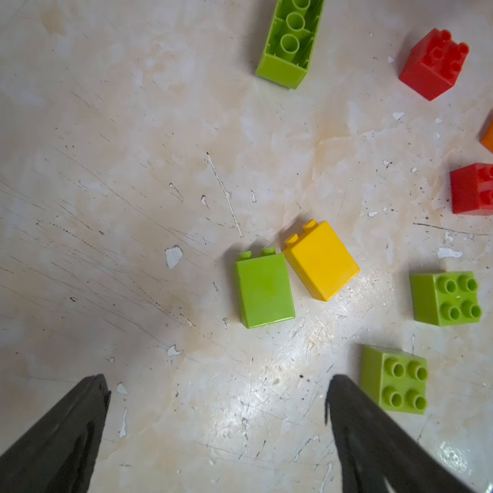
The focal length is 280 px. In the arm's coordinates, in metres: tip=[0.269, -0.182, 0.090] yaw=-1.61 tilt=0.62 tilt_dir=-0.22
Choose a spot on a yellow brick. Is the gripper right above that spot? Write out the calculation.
Yellow brick: at (322, 262)
Where the gripper would land: (195, 339)
Offset right in the image ≈ 0.079 m
Offset up in the image ≈ 0.045 m
Image right, in the arm's axes = (cos(yaw), sin(yaw)) = (cos(-1.61), sin(-1.61)) = (-0.039, -0.999)
Image up, in the arm's axes = (-sin(yaw), cos(yaw)) = (0.999, -0.039)
Move = offset right × image right + offset up × image up = 0.079 × (-0.039, -0.999) + 0.045 × (0.999, -0.039) = (0.042, -0.081) m
Goal = tip + move = (0.269, -0.182) + (0.042, -0.081) = (0.311, -0.263) m
Length of the move = √(0.042² + (-0.081)²) = 0.091 m
Lined up (within 0.02 m)? 0.091 ≥ 0.02, so no
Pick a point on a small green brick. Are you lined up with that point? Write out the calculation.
Small green brick: at (443, 293)
Where the gripper would land: (195, 339)
Offset right in the image ≈ 0.161 m
Offset up in the image ≈ 0.026 m
Image right, in the arm's axes = (cos(yaw), sin(yaw)) = (cos(-1.61), sin(-1.61)) = (-0.039, -0.999)
Image up, in the arm's axes = (-sin(yaw), cos(yaw)) = (0.999, -0.039)
Move = offset right × image right + offset up × image up = 0.161 × (-0.039, -0.999) + 0.026 × (0.999, -0.039) = (0.020, -0.162) m
Goal = tip + move = (0.269, -0.182) + (0.020, -0.162) = (0.289, -0.344) m
Length of the move = √(0.020² + (-0.162)²) = 0.163 m
Lined up (within 0.02 m)? 0.163 ≥ 0.02, so no
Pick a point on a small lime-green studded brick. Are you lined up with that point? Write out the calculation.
Small lime-green studded brick: at (394, 375)
Where the gripper would land: (195, 339)
Offset right in the image ≈ 0.119 m
Offset up in the image ≈ -0.018 m
Image right, in the arm's axes = (cos(yaw), sin(yaw)) = (cos(-1.61), sin(-1.61)) = (-0.039, -0.999)
Image up, in the arm's axes = (-sin(yaw), cos(yaw)) = (0.999, -0.039)
Move = offset right × image right + offset up × image up = 0.119 × (-0.039, -0.999) + (-0.018) × (0.999, -0.039) = (-0.023, -0.118) m
Goal = tip + move = (0.269, -0.182) + (-0.023, -0.118) = (0.246, -0.300) m
Length of the move = √((-0.023)² + (-0.118)²) = 0.120 m
Lined up (within 0.02 m)? 0.120 ≥ 0.02, so no
